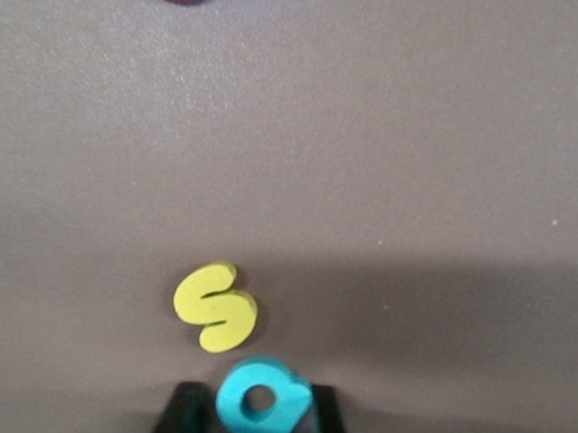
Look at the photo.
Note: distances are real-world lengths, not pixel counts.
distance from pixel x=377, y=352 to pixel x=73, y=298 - 4 inches.
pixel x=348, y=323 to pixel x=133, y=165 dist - 3 inches.
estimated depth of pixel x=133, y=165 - 6 inches.
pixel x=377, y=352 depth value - 6 inches.
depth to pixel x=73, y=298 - 6 inches.
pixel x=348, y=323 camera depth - 6 inches.
